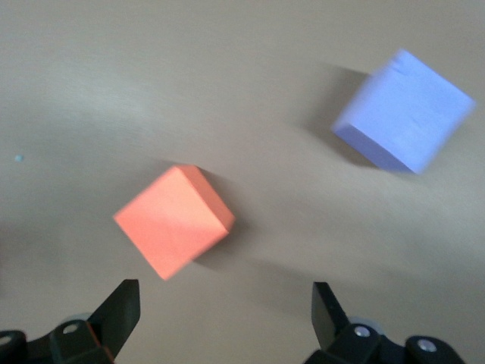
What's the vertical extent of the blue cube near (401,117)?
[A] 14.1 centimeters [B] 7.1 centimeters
B
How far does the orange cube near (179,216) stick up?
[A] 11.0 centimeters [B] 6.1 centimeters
B
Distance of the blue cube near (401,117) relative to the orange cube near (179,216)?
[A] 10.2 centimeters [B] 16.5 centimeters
B
